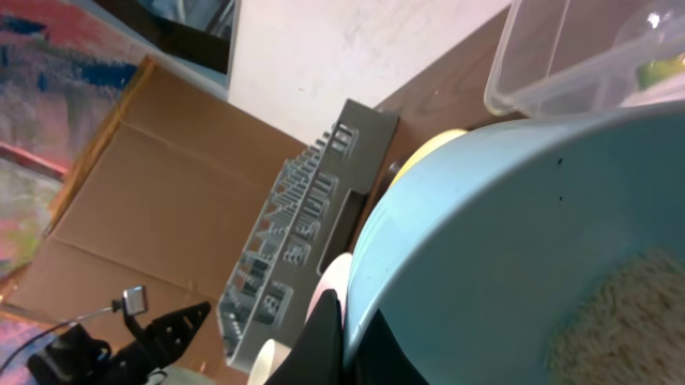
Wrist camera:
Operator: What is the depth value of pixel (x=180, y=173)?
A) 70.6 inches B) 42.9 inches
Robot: B)
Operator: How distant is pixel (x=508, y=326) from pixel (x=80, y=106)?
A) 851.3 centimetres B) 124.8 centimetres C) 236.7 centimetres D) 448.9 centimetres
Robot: B)
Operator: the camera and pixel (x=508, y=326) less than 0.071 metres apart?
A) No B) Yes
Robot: A)
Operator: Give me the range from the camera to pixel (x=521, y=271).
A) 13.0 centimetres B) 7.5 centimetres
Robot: A)
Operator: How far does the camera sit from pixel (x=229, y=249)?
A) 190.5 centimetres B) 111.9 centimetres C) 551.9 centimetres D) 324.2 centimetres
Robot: B)
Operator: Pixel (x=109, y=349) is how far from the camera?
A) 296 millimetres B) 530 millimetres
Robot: B)
